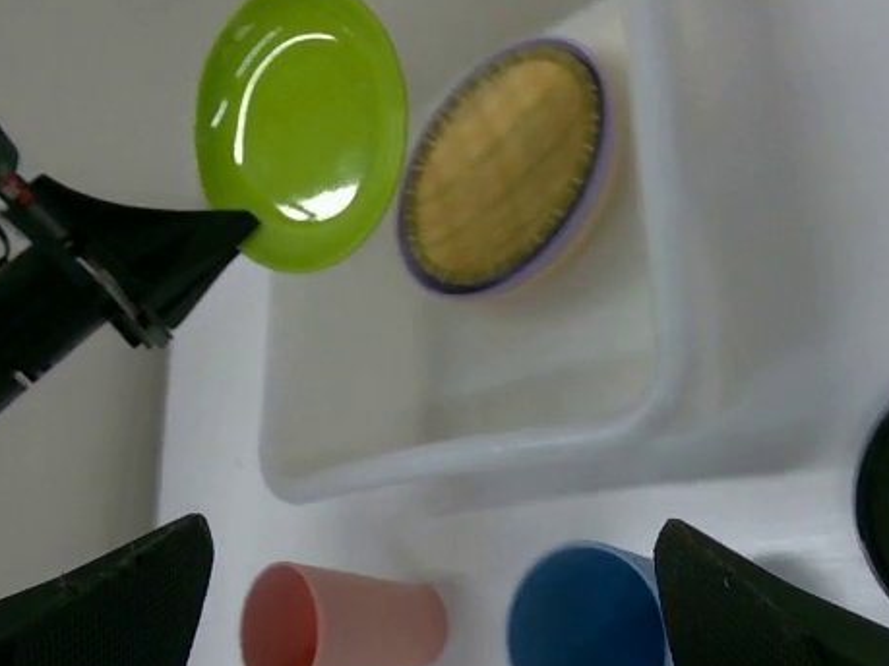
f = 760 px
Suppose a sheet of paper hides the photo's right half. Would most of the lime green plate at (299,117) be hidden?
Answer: No.
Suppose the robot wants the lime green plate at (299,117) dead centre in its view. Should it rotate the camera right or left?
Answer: Left.
